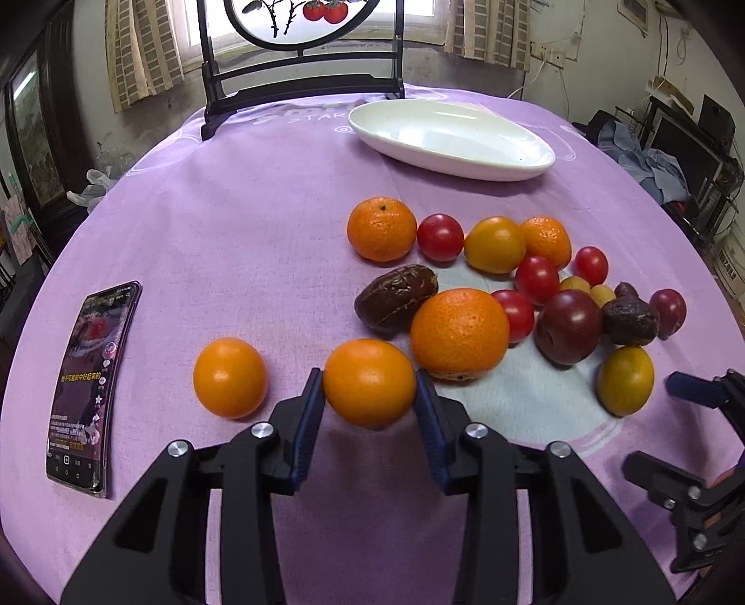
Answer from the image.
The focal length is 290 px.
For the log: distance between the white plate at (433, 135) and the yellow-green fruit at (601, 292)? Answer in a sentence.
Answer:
The real-world distance between the white plate at (433, 135) and the yellow-green fruit at (601, 292) is approximately 11.0 in.
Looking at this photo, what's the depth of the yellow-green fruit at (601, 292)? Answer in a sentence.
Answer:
The z-distance from the camera to the yellow-green fruit at (601, 292) is 5.6 in.
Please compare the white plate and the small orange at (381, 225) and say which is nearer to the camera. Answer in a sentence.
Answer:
Of the two, the white plate and the small orange at (381, 225), the one nearest the camera is the small orange.
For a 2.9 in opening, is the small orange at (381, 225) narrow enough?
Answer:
Yes
